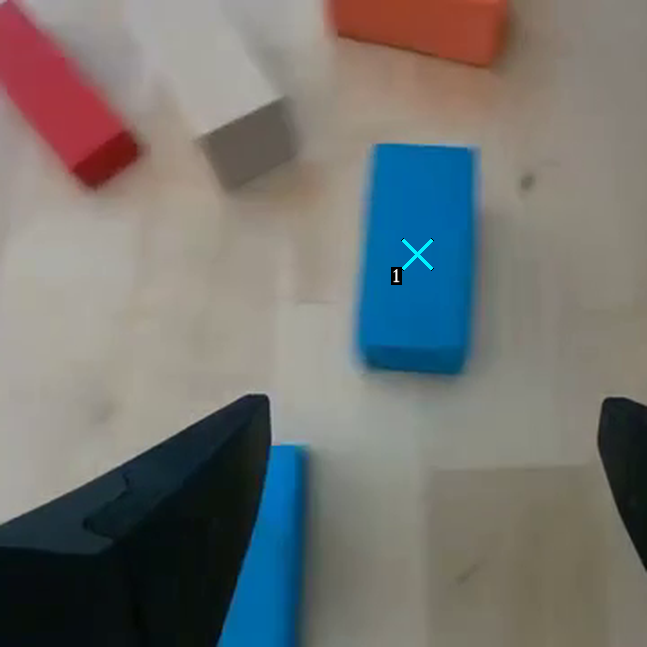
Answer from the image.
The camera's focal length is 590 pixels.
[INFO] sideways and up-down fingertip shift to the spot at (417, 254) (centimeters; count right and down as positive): (-0.2, -2.3)
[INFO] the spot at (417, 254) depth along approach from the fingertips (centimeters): 4.8
